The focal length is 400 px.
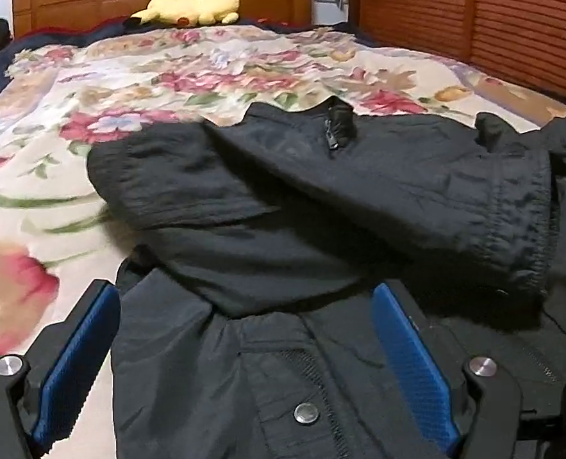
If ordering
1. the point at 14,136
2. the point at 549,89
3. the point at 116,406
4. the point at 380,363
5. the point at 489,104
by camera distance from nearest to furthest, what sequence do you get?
1. the point at 116,406
2. the point at 380,363
3. the point at 14,136
4. the point at 489,104
5. the point at 549,89

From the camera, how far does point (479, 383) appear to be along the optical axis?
0.235ft

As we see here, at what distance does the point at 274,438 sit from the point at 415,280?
142mm

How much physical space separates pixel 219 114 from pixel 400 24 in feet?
3.397

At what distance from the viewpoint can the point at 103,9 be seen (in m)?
1.365

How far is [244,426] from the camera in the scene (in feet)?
0.612

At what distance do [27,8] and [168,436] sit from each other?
71.53 inches

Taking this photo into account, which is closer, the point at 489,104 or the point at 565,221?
the point at 565,221

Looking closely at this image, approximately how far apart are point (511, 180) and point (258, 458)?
201 mm

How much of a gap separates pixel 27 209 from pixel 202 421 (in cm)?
32.1

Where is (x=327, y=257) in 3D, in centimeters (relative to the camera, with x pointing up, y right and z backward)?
(-1.8, 2.9, -25.8)

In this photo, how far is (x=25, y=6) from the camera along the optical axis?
4.054ft

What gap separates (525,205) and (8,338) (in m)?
0.346

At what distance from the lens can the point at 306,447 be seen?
177 millimetres

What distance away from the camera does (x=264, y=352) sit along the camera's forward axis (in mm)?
229

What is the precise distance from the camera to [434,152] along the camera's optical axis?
50.1cm

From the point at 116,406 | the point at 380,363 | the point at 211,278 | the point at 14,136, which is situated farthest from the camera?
the point at 14,136

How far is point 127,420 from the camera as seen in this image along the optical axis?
0.177 metres

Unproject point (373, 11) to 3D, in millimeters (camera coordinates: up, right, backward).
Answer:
(887, 395, -1430)

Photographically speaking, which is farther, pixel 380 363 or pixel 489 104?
pixel 489 104

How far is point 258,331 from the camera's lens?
241 mm

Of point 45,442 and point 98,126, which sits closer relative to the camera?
point 45,442

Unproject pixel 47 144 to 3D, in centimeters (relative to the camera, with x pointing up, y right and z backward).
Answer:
(12.0, -35.0, -50.6)
